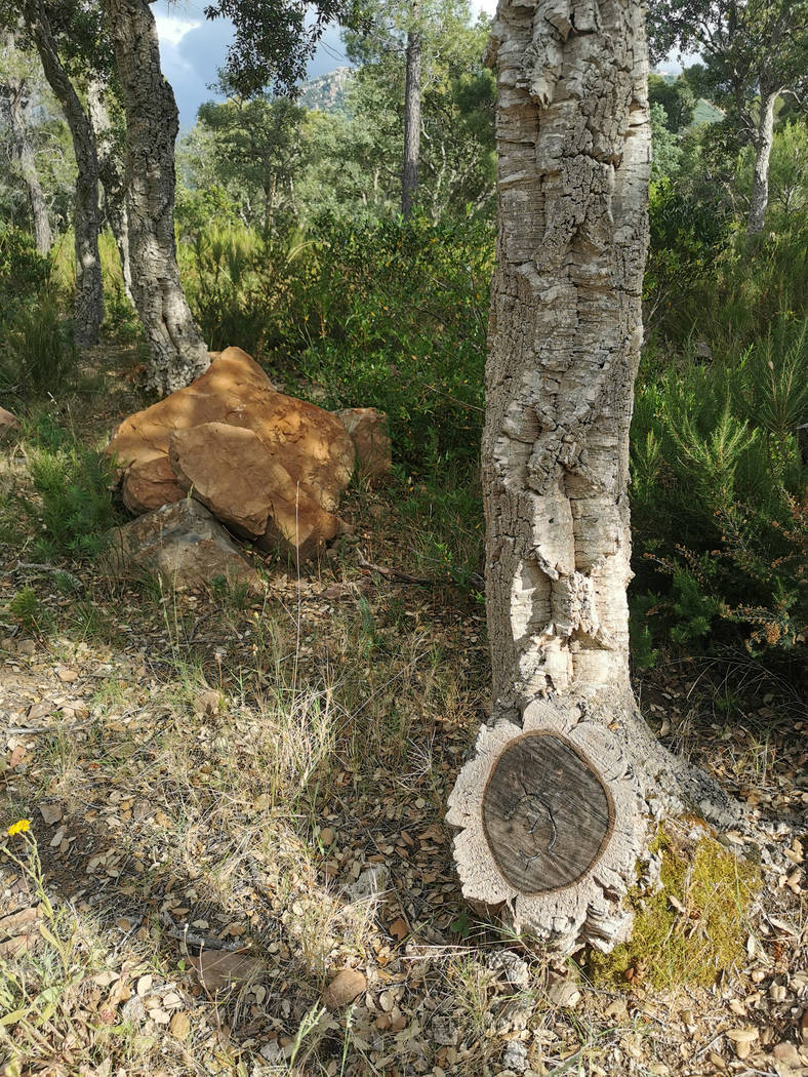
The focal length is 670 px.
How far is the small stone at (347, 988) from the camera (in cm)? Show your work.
Edges: (326, 1006), (361, 971)
Real size ~ 12.8 cm
Size in the image = sqrt((361 - 326)**2 + (1006 - 971)**2) = 49 px
Depth = focal length * real size / size in the image = 670 * 12.8 / 49 = 175.0 cm
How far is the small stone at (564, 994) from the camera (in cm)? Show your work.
Edges: (548, 994), (580, 994)
Real size ~ 8.1 cm
Size in the image = 580 - 548 = 32 px
Depth = focal length * real size / size in the image = 670 * 8.1 / 32 = 169.6 cm
